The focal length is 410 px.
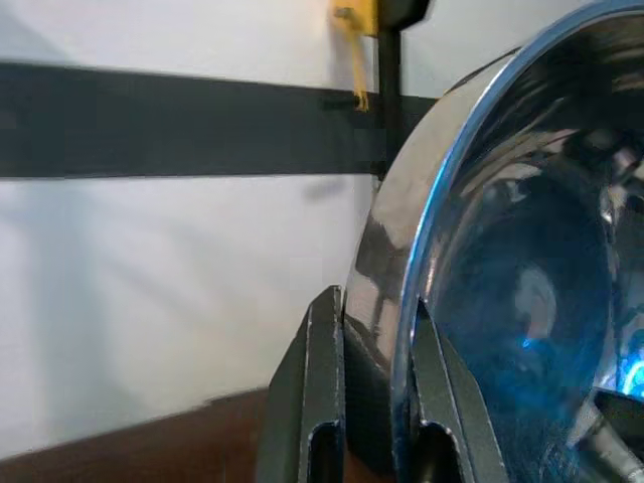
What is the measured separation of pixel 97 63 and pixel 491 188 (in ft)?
2.302

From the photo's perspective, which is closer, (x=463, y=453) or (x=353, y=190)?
(x=463, y=453)

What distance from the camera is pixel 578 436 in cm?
15.2

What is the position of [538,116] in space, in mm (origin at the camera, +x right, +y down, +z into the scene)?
(65, -37, 126)

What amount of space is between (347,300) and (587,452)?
0.426 ft

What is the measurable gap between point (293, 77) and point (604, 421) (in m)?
0.762

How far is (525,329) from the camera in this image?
150mm

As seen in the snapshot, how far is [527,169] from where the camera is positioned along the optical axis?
141 millimetres

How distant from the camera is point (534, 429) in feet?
0.477

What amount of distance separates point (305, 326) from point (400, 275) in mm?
23

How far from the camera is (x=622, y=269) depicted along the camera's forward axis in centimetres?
16.2

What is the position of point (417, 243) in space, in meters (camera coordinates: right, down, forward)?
(0.015, 0.001, 0.069)

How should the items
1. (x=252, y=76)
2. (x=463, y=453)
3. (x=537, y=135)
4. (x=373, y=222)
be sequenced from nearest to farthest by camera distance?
1. (x=463, y=453)
2. (x=373, y=222)
3. (x=537, y=135)
4. (x=252, y=76)

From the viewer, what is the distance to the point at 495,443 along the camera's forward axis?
0.062 meters

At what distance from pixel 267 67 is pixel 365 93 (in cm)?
21.1

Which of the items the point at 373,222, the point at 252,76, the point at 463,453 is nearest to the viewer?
the point at 463,453

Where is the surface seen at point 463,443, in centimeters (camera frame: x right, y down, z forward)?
(2.1, 3.2, 6.3)

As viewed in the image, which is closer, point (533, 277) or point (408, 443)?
point (408, 443)

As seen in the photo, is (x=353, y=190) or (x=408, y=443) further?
(x=353, y=190)

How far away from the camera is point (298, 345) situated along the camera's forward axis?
7.7 cm

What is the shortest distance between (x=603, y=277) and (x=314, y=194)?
0.751 metres

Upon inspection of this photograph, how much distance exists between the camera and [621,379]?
159mm

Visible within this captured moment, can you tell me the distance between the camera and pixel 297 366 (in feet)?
0.241
